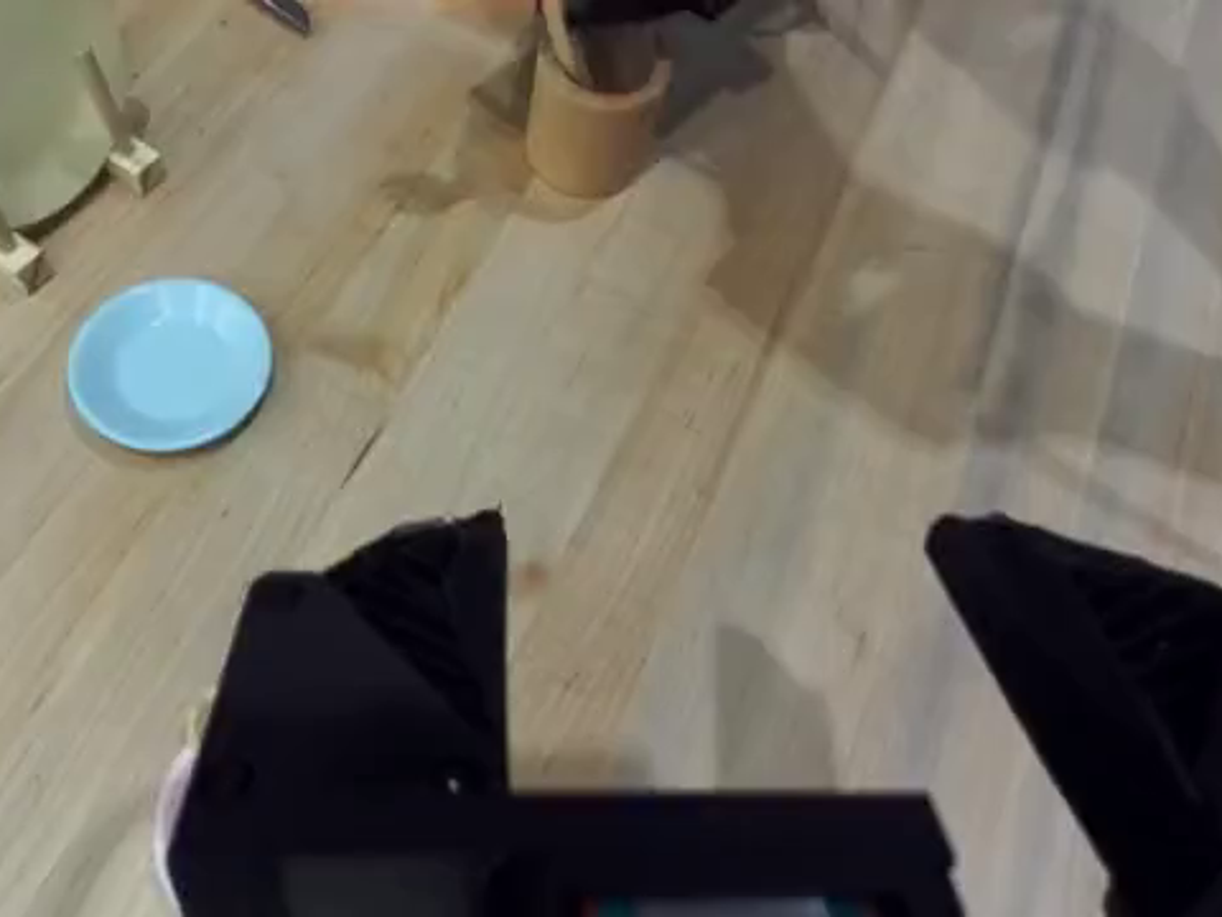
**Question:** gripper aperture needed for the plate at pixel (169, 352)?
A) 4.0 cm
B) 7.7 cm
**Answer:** B)

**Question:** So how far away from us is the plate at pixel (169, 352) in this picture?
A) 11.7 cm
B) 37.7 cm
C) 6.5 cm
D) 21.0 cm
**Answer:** B)

